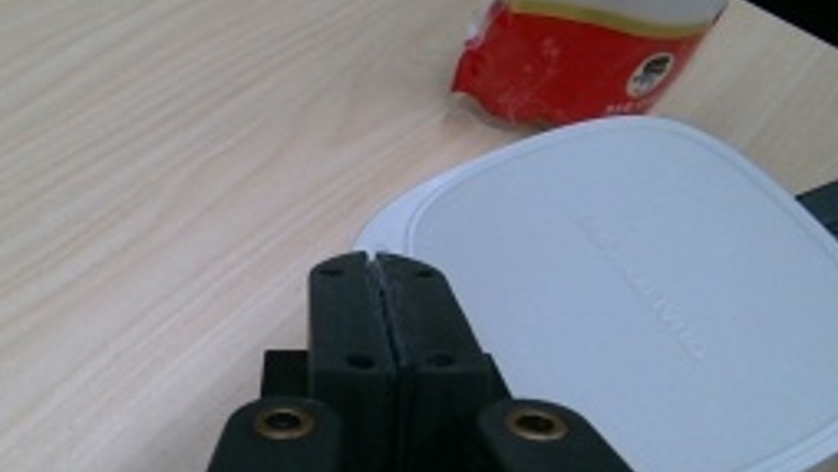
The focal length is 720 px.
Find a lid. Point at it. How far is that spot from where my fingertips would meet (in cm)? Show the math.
Where the fingertips would meet: pixel (387, 330), depth ≈ 11.2 cm
Lid: pixel (674, 308), depth ≈ 11.6 cm
Ahead = object depth - fingertip depth = 11.6 - 11.2 = 0.4 cm
Right of the fingertips ≈ 4.7 cm
Down from the fingertips ≈ -0.3 cm
Straight-line distance = √(ahead² + right² + down²) = √(0.4² + 4.7² + (-0.3)²) = 4.7 cm
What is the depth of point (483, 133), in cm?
33.0
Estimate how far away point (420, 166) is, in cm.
31.1
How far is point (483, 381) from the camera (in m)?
0.083
